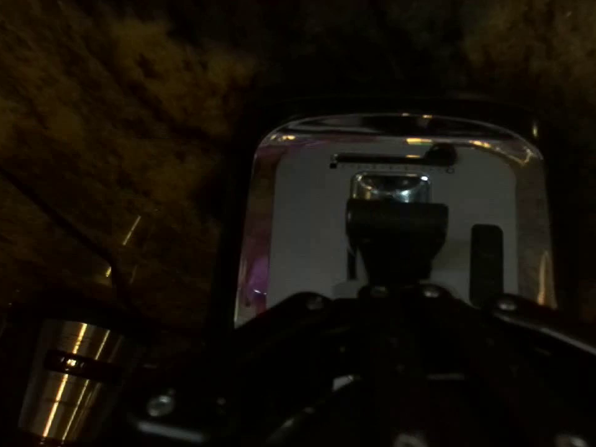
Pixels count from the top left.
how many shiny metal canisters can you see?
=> one
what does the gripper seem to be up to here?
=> operating the appliance's lever
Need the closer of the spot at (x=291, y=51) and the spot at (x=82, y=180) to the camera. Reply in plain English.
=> the spot at (x=291, y=51)
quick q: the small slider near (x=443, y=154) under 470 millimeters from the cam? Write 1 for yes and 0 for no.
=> 1
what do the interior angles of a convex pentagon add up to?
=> They add up to 540 degrees.
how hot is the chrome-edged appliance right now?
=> can't tell from a photo
